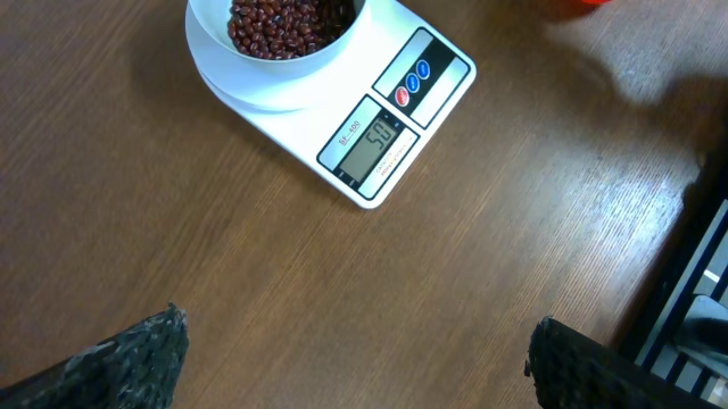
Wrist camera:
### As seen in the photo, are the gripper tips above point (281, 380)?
Yes.

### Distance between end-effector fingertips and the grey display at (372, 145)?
21.5 cm.

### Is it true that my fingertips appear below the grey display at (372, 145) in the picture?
Yes.

